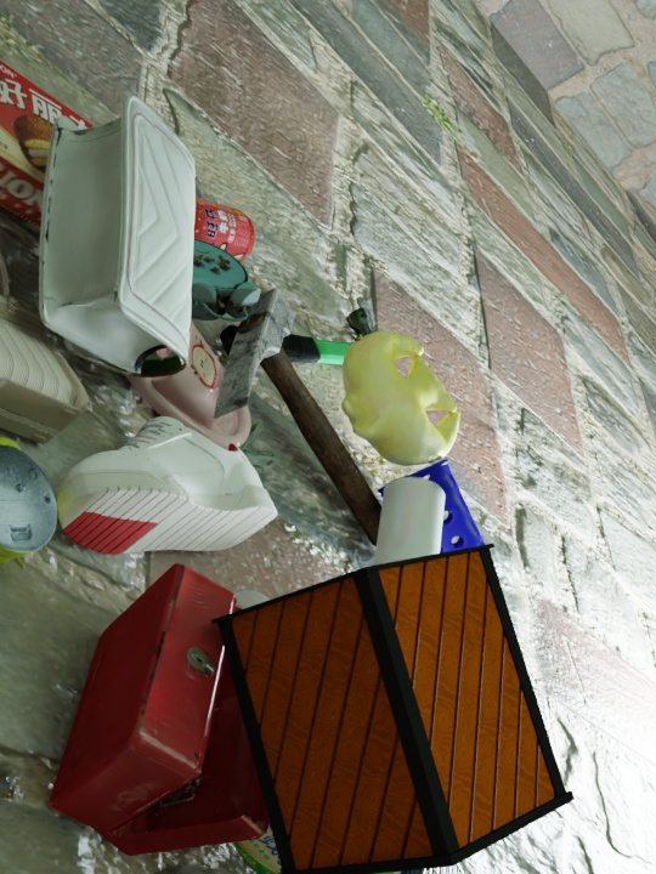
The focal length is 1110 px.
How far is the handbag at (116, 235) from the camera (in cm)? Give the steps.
Opposite edges: (132, 96), (123, 373)
True size across the view ≈ 23.2 cm
Size in the image = √((132 − 123)² + (373 − 96)²) = 277 px
Distance = focal length × true size ÷ size in the image = 1110 × 23.2 ÷ 277 = 93.0 cm
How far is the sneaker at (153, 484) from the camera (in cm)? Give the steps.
Opposite edges: (58, 513), (276, 508)
True size across the view ≈ 18.0 cm
Size in the image = √((276 − 58)² + (513 − 508)²) = 218 px
Distance = focal length × true size ÷ size in the image = 1110 × 18.0 ÷ 218 = 91.7 cm
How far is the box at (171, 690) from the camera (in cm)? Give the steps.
Opposite edges: (175, 563), (175, 850)
True size across the view ≈ 19.9 cm
Size in the image = 850 − 563 = 287 px
Distance = focal length × true size ÷ size in the image = 1110 × 19.9 ÷ 287 = 77.0 cm
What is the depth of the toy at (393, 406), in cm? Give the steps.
Opposite edges: (400, 334), (401, 466)
True size across the view ≈ 15.0 cm
Size in the image = √((401 − 400)² + (466 − 334)²) = 132 px
Distance = focal length × true size ÷ size in the image = 1110 × 15.0 ÷ 132 = 126.1 cm
